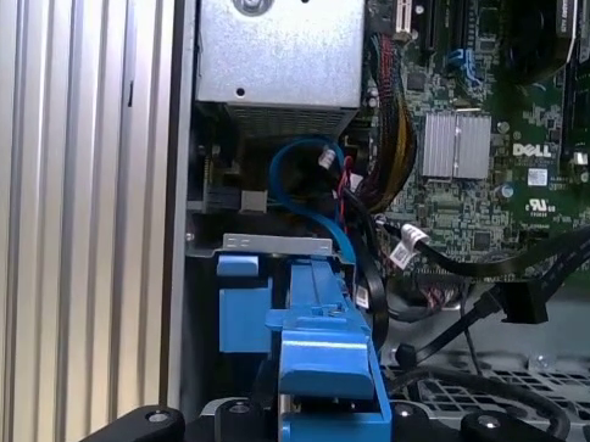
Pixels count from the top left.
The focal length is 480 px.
true distance point (29, 354) to point (434, 147) = 32 cm
range delta point (29, 354) minus point (380, 251) = 9 cm
dist point (328, 283) to point (380, 251) = 9 cm
camera distance difference point (443, 205) vs point (272, 238) = 14 cm
point (328, 283) observed depth = 17 cm
depth reading for point (434, 147) = 32 cm
Euclidean distance point (110, 419) to point (272, 238) = 24 cm
